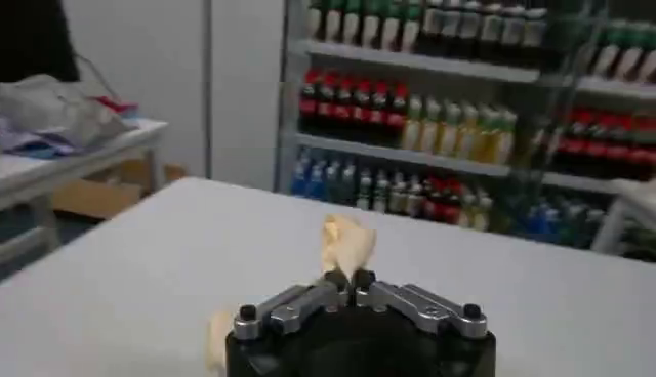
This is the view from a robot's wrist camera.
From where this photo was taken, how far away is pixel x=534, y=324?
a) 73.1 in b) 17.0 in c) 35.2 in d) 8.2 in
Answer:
b
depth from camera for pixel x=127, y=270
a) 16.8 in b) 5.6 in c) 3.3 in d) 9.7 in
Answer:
a
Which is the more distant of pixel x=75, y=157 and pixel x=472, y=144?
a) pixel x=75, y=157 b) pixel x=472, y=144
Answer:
b
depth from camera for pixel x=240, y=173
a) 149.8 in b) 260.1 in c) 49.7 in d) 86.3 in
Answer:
d
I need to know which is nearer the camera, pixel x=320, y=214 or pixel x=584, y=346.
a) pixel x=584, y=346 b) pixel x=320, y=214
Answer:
a
